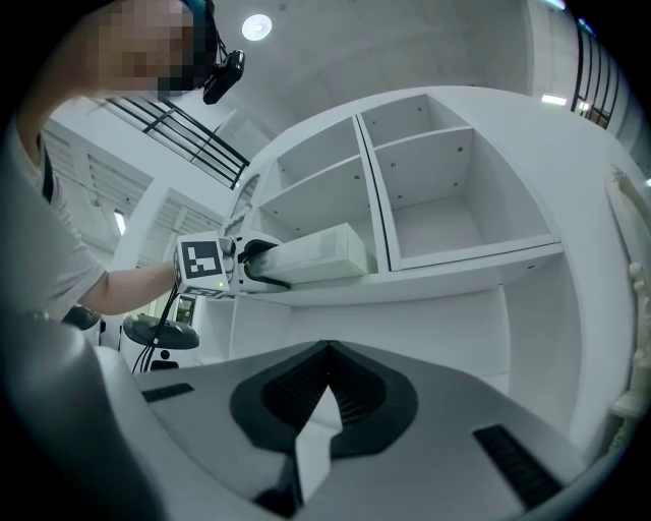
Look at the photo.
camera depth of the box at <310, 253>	22.2 centimeters
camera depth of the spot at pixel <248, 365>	6.5 centimeters
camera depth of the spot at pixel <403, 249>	44.9 centimeters
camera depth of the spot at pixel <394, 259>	21.6 centimeters
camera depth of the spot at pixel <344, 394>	8.2 centimeters
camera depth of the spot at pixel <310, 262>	21.7 centimeters
